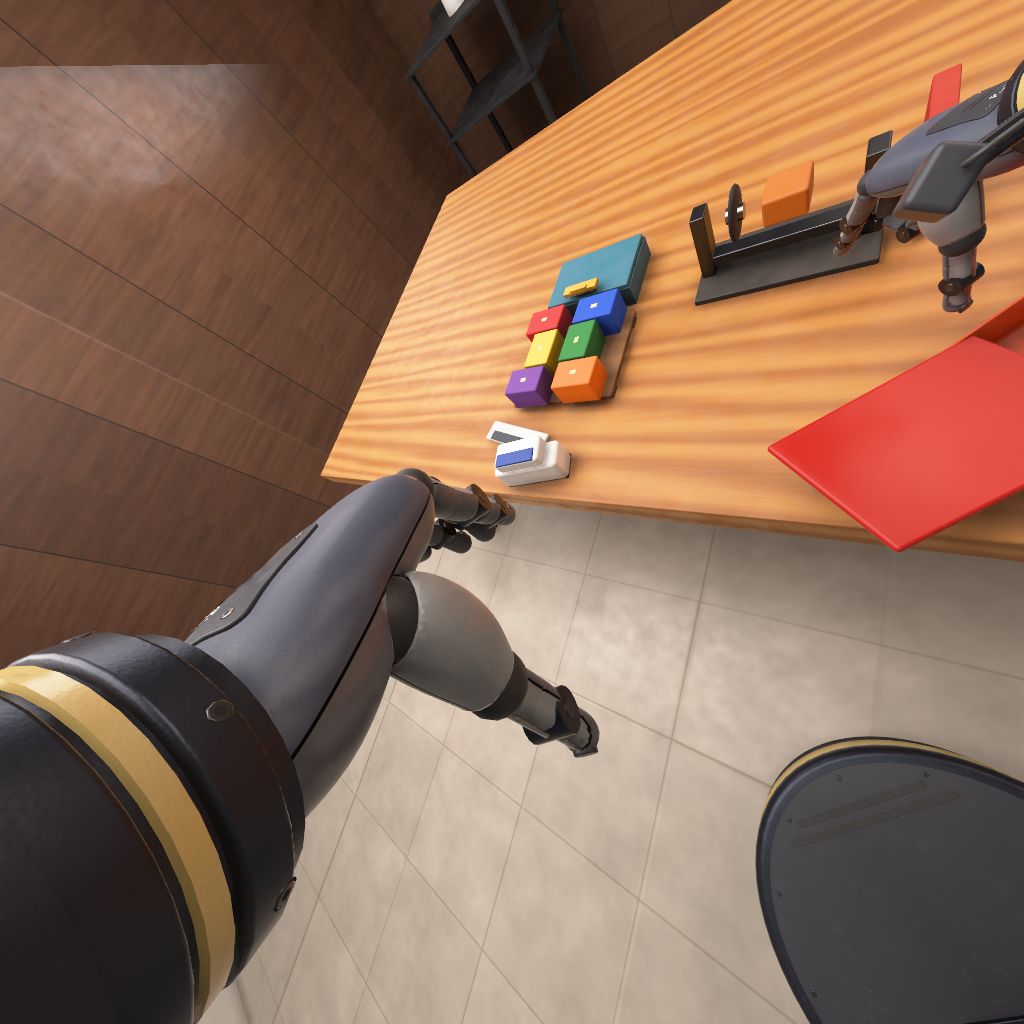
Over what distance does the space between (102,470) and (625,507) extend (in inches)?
89.20

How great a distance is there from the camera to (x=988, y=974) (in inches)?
20.90

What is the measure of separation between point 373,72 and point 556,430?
3.214 metres

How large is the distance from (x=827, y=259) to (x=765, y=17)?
0.739 meters

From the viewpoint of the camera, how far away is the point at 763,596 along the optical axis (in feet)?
3.473

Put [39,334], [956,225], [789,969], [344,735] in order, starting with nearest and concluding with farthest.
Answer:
[344,735]
[956,225]
[789,969]
[39,334]

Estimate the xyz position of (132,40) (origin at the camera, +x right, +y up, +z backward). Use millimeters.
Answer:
(-1613, 2004, -1595)

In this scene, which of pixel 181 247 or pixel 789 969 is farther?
pixel 181 247

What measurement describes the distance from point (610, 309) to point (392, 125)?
3014 millimetres

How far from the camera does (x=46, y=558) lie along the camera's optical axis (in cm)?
156.4

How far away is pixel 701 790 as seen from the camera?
98.7 cm

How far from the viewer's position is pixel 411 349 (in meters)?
1.208

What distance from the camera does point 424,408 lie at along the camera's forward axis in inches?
40.37

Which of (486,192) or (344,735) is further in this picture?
(486,192)

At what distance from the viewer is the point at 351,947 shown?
141.8 cm

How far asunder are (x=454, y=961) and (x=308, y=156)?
3.699 meters

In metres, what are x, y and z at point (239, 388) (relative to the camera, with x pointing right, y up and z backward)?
(-1.452, 0.658, -1.999)

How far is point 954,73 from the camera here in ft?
1.234

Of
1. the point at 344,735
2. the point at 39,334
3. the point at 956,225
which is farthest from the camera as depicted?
the point at 39,334

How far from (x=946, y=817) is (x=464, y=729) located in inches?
50.79

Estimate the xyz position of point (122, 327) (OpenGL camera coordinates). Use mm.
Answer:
(-1722, 816, -1658)

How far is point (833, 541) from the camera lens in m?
1.011

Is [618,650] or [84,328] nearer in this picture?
[618,650]
